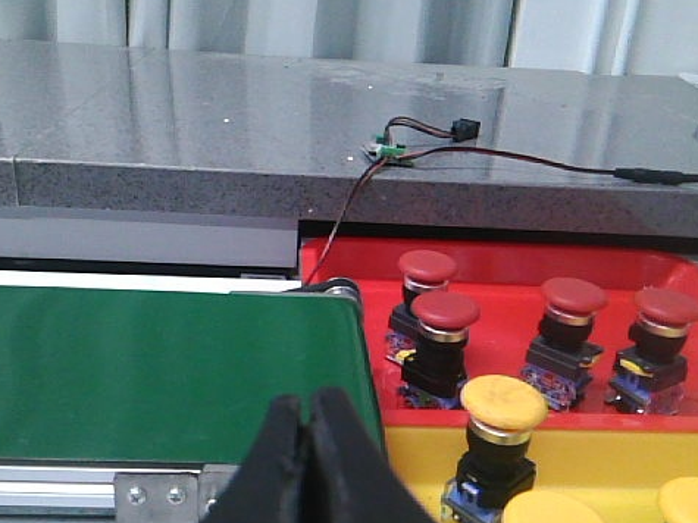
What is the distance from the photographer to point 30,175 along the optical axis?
1.797ft

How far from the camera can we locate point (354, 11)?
1.250 metres

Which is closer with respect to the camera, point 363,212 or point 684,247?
point 363,212

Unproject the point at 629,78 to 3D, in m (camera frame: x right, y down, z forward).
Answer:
(0.436, -0.286, 1.165)

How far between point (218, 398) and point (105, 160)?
0.297m

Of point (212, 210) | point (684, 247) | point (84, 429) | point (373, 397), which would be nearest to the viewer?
point (84, 429)

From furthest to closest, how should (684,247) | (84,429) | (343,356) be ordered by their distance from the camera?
1. (684,247)
2. (343,356)
3. (84,429)

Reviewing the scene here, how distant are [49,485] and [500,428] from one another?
0.627 ft

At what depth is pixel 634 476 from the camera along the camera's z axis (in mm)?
401

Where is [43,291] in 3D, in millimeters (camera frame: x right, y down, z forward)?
(-175, 17, 405)

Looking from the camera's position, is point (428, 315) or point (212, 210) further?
point (212, 210)

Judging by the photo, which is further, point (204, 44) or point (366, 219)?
point (204, 44)

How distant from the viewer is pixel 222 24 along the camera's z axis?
1208 mm

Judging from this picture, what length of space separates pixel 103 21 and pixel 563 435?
1021 mm

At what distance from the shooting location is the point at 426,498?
1.258ft

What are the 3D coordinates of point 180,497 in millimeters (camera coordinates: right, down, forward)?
(-68, 94, 288)

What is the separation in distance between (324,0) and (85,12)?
0.385 meters

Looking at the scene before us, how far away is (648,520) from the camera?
381 millimetres

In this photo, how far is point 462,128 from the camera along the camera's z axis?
70.1 centimetres

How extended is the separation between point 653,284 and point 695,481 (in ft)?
1.197

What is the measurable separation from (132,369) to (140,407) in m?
0.032

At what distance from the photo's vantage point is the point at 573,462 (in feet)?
1.304

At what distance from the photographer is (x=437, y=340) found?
0.409 metres
